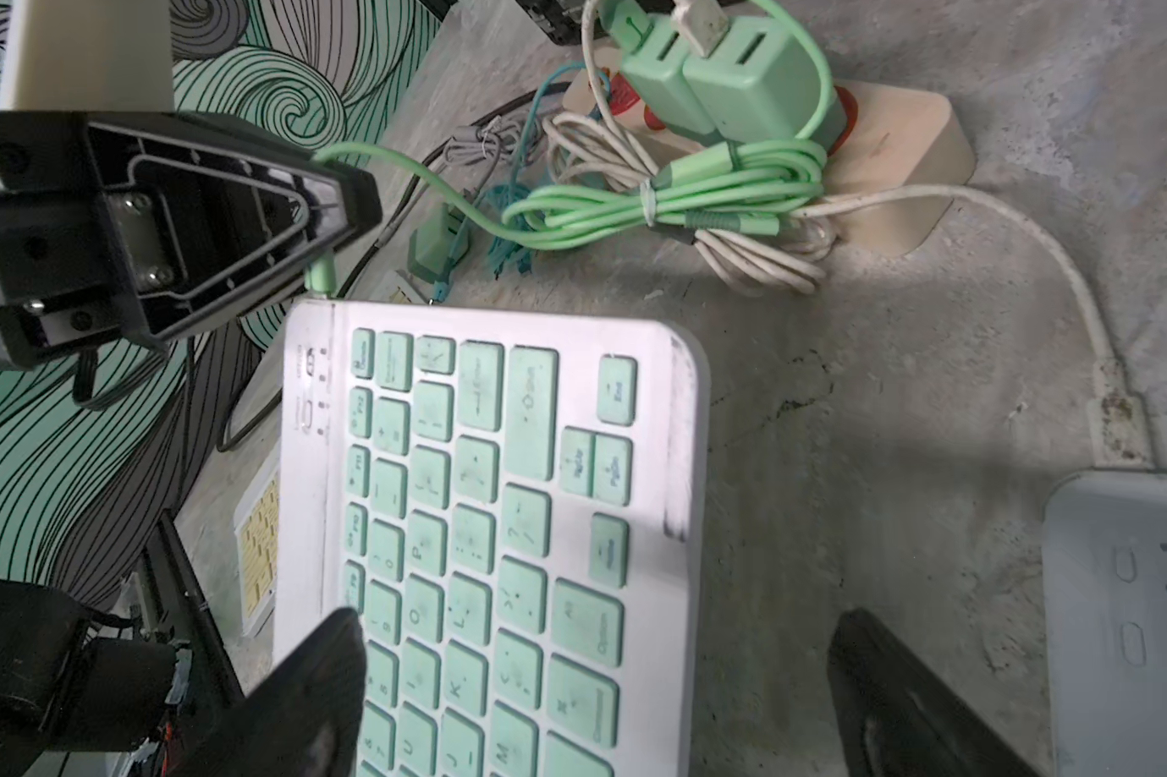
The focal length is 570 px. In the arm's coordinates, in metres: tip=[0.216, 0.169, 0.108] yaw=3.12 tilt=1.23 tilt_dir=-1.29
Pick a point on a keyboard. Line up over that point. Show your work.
Keyboard: at (492, 445)
Spot straight below the gripper: (685, 667)
Gap right in the image ≈ -0.037 m
Gap up in the image ≈ 0.047 m
Image right, in the arm's axes = (cos(yaw), sin(yaw)) = (cos(3.12), sin(3.12)) = (-1.000, 0.022)
Image up, in the arm's axes = (-sin(yaw), cos(yaw)) = (-0.022, -1.000)
Move = gap right · image right + gap up · image up = -0.037 · (-1.000, 0.022) + 0.047 · (-0.022, -1.000) = (0.036, -0.048) m
Target = tip + move = (0.216, 0.169) + (0.036, -0.048) = (0.252, 0.121) m
Length of the move = √(0.036² + (-0.048)²) = 0.060 m
Lined up to begin with (within 0.02 m)? 0.060 ≥ 0.02, so no
